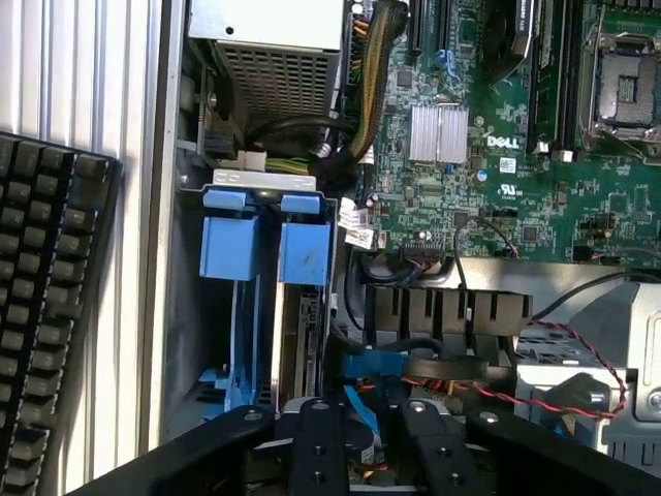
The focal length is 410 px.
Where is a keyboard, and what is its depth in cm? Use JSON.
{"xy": [58, 191], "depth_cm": 29.3}
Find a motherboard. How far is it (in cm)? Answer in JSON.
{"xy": [514, 147], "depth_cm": 32.5}
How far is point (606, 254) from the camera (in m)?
0.331
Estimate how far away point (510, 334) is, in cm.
25.0
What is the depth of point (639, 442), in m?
0.250
